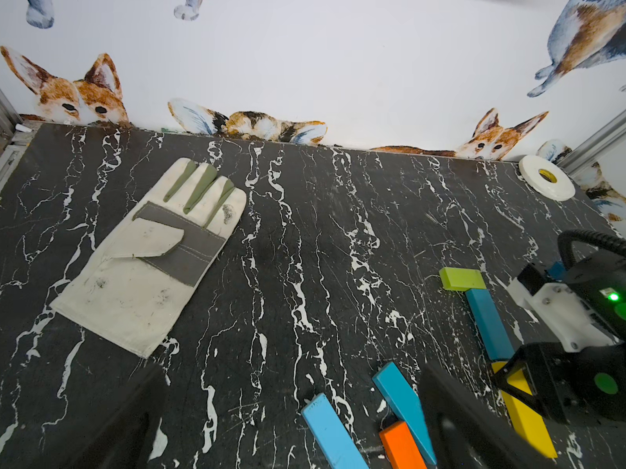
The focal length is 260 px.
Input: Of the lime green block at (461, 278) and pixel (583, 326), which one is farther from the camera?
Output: lime green block at (461, 278)
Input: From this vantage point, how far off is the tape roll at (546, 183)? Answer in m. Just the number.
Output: 0.612
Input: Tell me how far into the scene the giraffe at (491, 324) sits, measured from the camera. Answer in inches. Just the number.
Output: 15.2
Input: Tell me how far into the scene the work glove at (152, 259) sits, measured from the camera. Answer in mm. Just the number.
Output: 315
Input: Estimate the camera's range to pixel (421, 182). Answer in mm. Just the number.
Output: 529
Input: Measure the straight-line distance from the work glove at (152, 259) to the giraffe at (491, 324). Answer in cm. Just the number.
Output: 46.0
